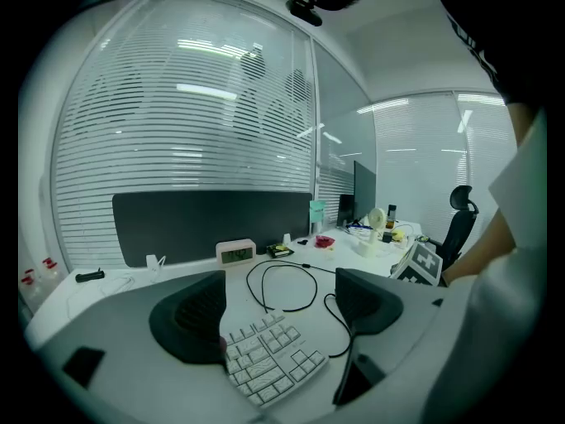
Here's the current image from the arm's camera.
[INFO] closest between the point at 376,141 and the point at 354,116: point at 354,116
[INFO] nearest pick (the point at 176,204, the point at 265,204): point at 176,204
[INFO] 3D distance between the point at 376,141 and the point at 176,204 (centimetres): 214.4
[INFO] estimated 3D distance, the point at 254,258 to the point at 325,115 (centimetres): 97.2
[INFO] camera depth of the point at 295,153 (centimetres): 62.9
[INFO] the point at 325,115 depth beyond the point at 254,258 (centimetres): 27.0
